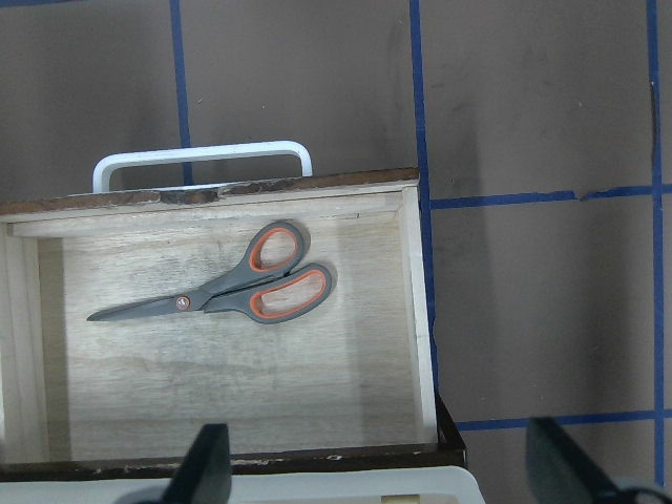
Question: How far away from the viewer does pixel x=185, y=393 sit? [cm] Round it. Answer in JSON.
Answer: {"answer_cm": 39}

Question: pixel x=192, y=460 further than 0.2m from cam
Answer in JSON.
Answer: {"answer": false}

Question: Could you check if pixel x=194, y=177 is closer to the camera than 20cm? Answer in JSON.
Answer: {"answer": false}

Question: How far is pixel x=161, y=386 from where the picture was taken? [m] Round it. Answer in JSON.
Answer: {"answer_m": 0.39}

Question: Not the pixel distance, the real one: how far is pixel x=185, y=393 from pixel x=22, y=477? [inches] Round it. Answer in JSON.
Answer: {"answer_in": 5}

